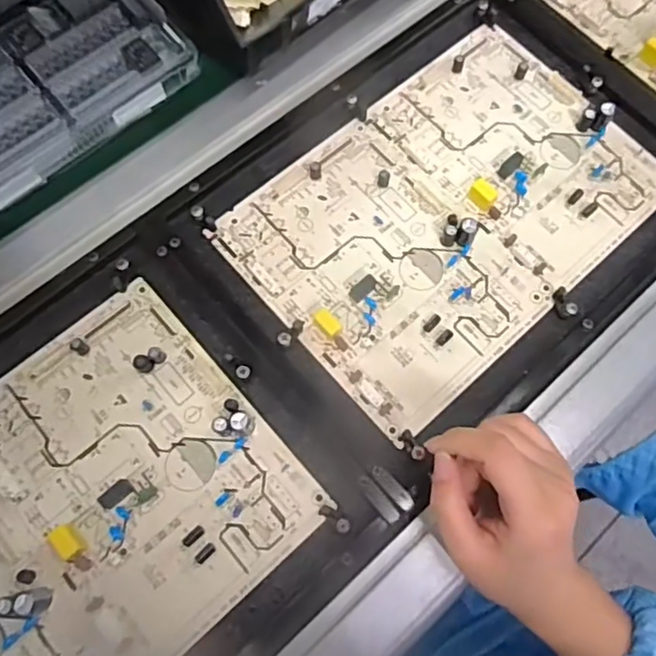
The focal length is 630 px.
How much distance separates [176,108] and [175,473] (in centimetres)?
26.2

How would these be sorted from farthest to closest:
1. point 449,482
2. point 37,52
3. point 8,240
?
point 8,240 → point 37,52 → point 449,482

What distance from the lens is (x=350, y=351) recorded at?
0.413 meters

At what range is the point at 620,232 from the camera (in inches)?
17.00

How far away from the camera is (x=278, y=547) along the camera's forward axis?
1.239 ft

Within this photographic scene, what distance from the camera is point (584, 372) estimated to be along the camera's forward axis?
39.8 centimetres

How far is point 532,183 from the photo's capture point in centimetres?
44.4

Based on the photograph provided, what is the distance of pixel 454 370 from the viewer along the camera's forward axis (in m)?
0.407

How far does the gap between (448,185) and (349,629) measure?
297 mm

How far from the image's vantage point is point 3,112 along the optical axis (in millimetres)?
385

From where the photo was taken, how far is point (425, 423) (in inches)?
15.52

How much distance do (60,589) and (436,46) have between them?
17.83 inches

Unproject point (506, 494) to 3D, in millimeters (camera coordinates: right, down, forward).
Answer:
(90, 82, 309)

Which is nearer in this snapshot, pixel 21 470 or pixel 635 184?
pixel 21 470

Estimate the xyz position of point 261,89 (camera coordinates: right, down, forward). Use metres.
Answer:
(-0.048, -0.180, 0.469)

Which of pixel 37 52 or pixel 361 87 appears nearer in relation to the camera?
pixel 37 52

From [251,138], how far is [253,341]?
0.514 ft

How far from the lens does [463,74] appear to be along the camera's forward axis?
18.73 inches

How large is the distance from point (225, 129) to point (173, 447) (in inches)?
9.06

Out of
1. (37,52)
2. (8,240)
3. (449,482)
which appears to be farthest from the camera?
(8,240)

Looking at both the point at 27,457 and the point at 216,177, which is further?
the point at 216,177

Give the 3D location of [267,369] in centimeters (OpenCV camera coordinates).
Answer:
(-3.7, 2.6, 41.0)

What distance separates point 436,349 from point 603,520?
0.835m
